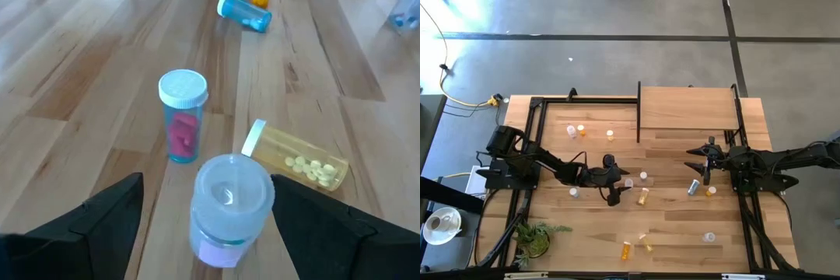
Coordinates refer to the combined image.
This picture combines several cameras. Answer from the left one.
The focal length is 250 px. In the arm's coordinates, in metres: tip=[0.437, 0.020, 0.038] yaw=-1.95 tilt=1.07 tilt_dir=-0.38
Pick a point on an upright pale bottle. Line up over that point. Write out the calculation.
Upright pale bottle: pixel (227, 209)
Spot straight below the gripper: (211, 185)
Gap right in the picture ≈ 0.004 m
Gap up in the picture ≈ -0.016 m
Picture right, in the arm's axes = (cos(yaw), sin(yaw)) = (cos(-1.95), sin(-1.95)) = (-0.370, -0.929)
Picture up, in the arm's axes = (-sin(yaw), cos(yaw)) = (0.929, -0.370)
Move = gap right · picture right + gap up · picture up = 0.004 · (-0.370, -0.929) + (-0.016) · (0.929, -0.370) = (-0.016, 0.002) m
Target = tip + move = (0.437, 0.020) + (-0.016, 0.002) = (0.421, 0.022) m
Distance to move = √((-0.016)² + 0.002²) = 0.016 m
Lined up before moving (within 0.02 m)? 0.016 < 0.02, so yes
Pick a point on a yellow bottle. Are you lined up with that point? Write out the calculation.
Yellow bottle: pixel (297, 155)
Spot straight below the gripper: (211, 185)
Gap right in the picture ≈ 0.063 m
Gap up in the picture ≈ 0.047 m
Picture right, in the arm's axes = (cos(yaw), sin(yaw)) = (cos(-1.95), sin(-1.95)) = (-0.370, -0.929)
Picture up, in the arm's axes = (-sin(yaw), cos(yaw)) = (0.929, -0.370)
Move = gap right · picture right + gap up · picture up = 0.063 · (-0.370, -0.929) + 0.047 · (0.929, -0.370) = (0.020, -0.076) m
Target = tip + move = (0.437, 0.020) + (0.020, -0.076) = (0.457, -0.056) m
Distance to move = √(0.020² + (-0.076)²) = 0.079 m
Lined up (within 0.02 m)? 0.079 ≥ 0.02, so no
